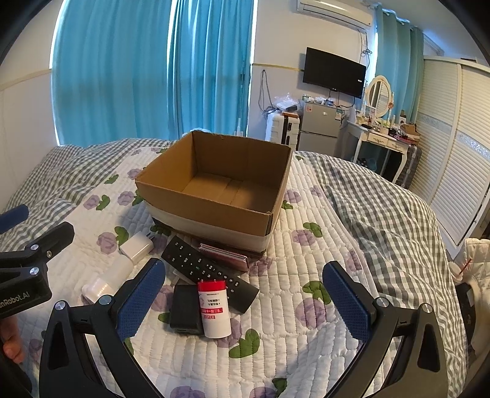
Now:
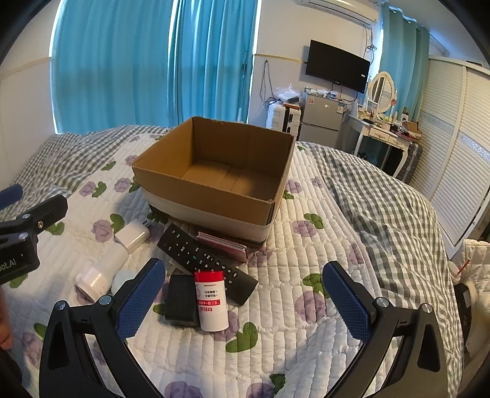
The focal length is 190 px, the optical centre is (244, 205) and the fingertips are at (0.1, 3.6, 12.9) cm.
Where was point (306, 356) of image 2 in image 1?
[307, 360]
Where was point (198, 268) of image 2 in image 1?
[201, 278]
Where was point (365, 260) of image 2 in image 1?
[363, 266]
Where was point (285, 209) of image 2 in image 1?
[284, 219]
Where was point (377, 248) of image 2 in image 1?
[375, 254]
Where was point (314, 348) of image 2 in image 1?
[314, 352]
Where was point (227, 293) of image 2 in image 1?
[230, 301]
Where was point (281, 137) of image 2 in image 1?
[279, 149]
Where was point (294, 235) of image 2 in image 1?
[293, 244]
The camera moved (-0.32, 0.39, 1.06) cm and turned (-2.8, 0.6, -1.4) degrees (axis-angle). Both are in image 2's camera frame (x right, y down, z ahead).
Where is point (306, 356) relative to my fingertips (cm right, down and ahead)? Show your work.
Same point in image 1: (307, 360)
Lens distortion: too large to triangulate
Depth by eye: about 16.0 cm
Right of the camera: about 7.3 cm
Down from the camera: about 17.7 cm
Offset = (right, down, depth) - fingertips = (7.3, 17.7, 16.0) - (0.1, 3.6, 12.9) = (7.2, 14.1, 3.1) cm
Would the fingertips close on that exact spot? no
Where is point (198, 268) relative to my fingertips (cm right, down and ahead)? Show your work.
Same point in image 1: (201, 278)
Lens distortion: small
With the camera's turn undone = (201, 278) rotated by (2.8, -0.6, 1.4) degrees = (198, 267)
Shift in y = 267 - 268 = -1 px, too small to triangulate
Depth by eye: about 23.8 cm
Right of the camera: about -6.1 cm
Down from the camera: about 8.3 cm
Offset = (right, down, depth) - fingertips = (-6.1, 8.3, 23.8) - (0.1, 3.6, 12.9) = (-6.2, 4.7, 10.9) cm
Would the fingertips close on that exact spot? no
